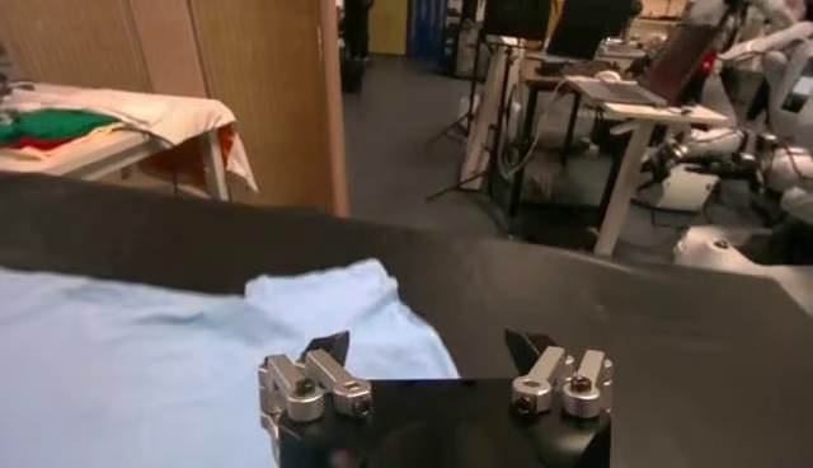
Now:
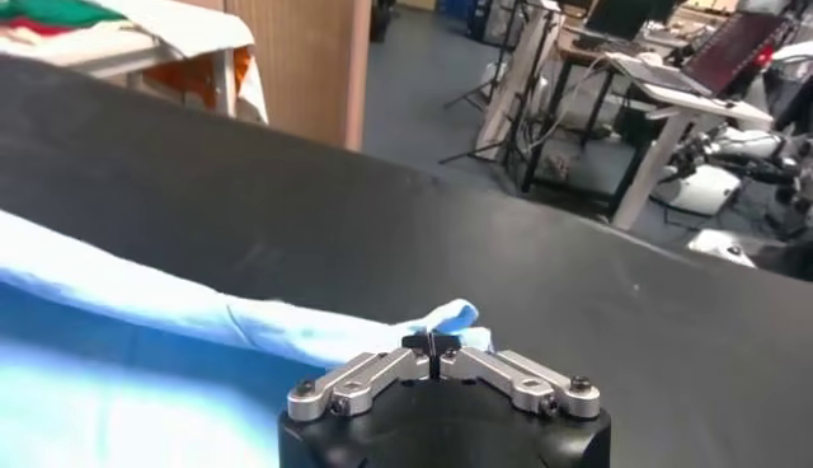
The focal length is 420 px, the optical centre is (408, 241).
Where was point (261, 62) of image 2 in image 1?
[244, 136]
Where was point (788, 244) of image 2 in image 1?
[773, 230]
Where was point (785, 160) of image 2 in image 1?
[745, 156]
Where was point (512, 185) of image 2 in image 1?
[500, 211]
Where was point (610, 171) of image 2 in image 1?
[592, 183]
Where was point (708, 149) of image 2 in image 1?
[677, 152]
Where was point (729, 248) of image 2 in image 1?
[716, 243]
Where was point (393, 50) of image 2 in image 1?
[370, 99]
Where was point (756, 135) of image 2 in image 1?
[720, 132]
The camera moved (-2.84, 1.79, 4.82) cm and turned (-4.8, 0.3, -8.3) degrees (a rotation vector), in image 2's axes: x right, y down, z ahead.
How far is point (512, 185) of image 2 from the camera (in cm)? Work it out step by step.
Same point in image 1: (500, 211)
Lens distortion: small
Corrected for the turn = (500, 211) rotated by (4.8, -0.3, 8.3) degrees = (504, 189)
Disparity in x = 504 - 512 = -8 px, too small to triangulate
Depth by eye ≈ 239.7 cm
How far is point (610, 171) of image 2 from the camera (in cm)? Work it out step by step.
Same point in image 1: (592, 183)
Lens distortion: small
Corrected for the turn = (592, 183) rotated by (4.8, -0.3, 8.3) degrees = (601, 174)
Disparity in x = 601 - 610 = -9 px, too small to triangulate
Depth by eye ≈ 290.1 cm
